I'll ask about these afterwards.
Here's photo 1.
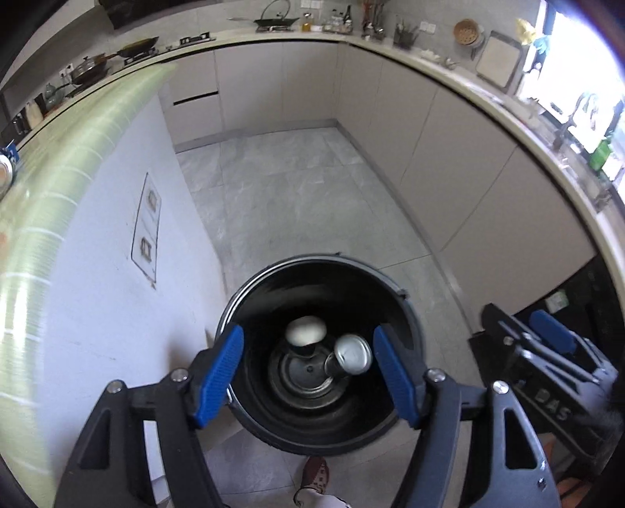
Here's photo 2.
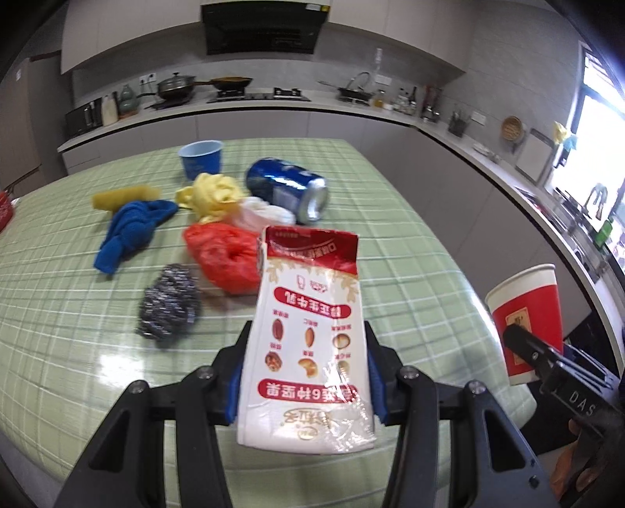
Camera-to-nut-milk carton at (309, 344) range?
About 9 cm
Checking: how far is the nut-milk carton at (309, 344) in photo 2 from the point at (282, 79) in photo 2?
About 223 cm
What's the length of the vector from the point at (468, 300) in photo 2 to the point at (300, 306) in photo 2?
About 26 cm
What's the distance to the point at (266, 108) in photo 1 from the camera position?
About 144 cm
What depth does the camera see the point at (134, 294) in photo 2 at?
About 21 cm
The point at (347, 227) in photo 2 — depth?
About 32 cm
